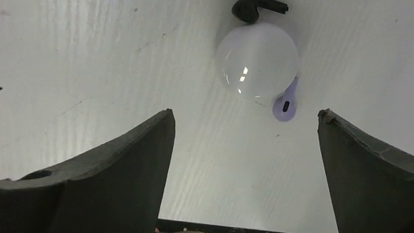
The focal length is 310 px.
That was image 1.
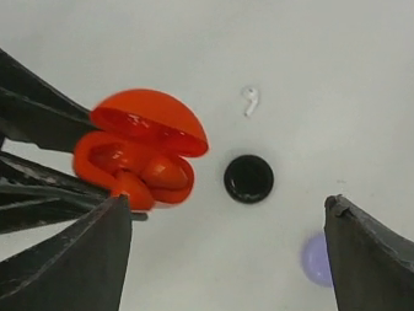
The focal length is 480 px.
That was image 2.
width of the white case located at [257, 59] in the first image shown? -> 5.0cm
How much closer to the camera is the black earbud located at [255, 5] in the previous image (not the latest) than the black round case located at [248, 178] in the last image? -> 28.7cm
